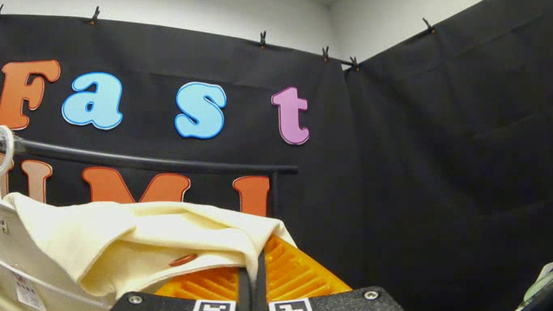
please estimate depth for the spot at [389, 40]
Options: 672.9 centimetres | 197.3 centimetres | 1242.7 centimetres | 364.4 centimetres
197.3 centimetres
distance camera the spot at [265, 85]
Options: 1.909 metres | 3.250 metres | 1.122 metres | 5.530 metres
1.122 metres
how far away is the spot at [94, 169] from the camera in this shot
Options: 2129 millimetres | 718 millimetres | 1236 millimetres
718 millimetres
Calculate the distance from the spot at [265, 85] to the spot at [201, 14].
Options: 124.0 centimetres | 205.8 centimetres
124.0 centimetres
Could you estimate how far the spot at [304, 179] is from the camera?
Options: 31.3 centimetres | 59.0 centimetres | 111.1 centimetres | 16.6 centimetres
111.1 centimetres
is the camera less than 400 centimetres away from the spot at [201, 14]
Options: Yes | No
Yes
